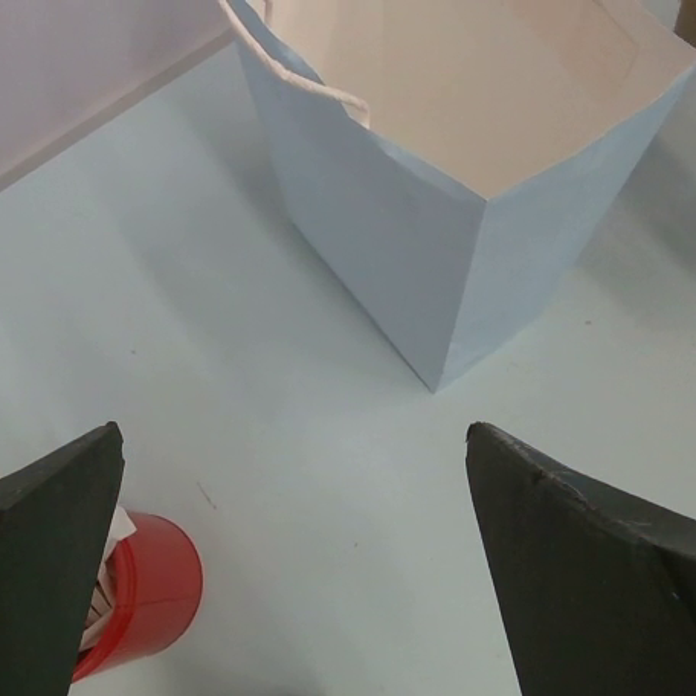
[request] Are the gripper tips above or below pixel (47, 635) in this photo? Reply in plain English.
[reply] The gripper tips appear above pixel (47, 635) in the photo.
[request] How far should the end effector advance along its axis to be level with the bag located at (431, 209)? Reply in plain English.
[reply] The bag located at (431, 209): 13.6 cm.
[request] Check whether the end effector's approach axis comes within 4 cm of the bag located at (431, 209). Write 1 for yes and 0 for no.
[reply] 0
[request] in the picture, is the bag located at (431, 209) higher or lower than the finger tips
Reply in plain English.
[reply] The bag located at (431, 209) is higher in the picture.
